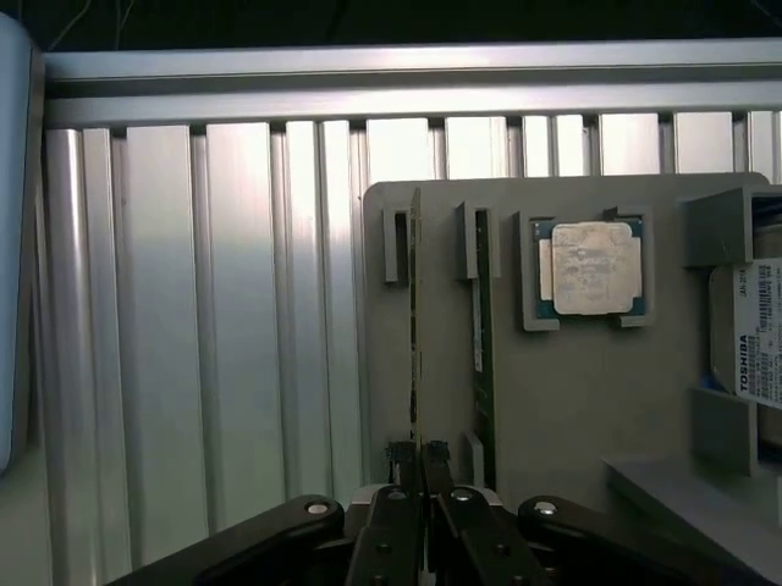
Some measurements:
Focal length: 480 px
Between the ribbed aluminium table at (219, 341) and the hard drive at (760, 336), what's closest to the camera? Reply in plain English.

Of the ribbed aluminium table at (219, 341) and the hard drive at (760, 336), the lower depth value goes to the hard drive.

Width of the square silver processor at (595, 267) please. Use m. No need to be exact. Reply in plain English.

For the square silver processor at (595, 267), the width is 0.04 m.

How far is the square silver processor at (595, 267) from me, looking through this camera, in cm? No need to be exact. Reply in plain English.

Along the camera's viewing axis, the square silver processor at (595, 267) is 22 cm out.

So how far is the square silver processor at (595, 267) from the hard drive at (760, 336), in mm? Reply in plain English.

Measured point to point, the square silver processor at (595, 267) and the hard drive at (760, 336) are 71 mm apart.

